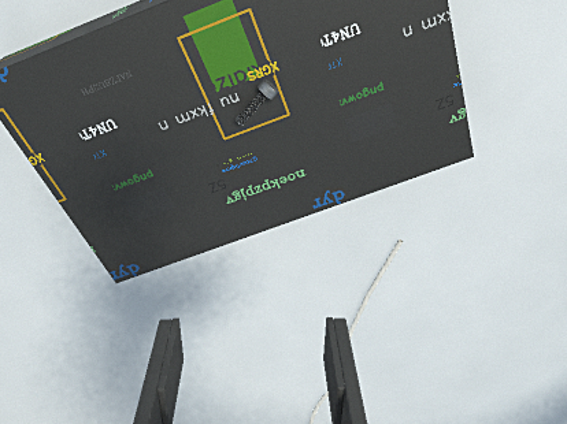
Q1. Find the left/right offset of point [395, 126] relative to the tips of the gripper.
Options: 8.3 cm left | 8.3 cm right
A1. 8.3 cm right

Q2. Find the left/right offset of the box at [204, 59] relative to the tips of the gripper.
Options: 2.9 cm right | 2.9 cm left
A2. 2.9 cm left

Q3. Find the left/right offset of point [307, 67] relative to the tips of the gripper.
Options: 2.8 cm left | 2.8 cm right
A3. 2.8 cm right

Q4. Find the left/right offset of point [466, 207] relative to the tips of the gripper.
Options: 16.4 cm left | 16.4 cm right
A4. 16.4 cm right

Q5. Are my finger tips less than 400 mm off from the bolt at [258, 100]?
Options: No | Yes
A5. Yes

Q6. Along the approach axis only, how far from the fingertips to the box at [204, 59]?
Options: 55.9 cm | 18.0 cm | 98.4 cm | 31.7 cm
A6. 18.0 cm

